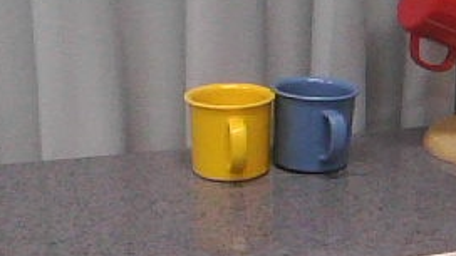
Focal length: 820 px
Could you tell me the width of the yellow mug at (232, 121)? ~2.6 inches
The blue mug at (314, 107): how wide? ~2.7 inches
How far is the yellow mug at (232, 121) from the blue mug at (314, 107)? ~2.8 inches
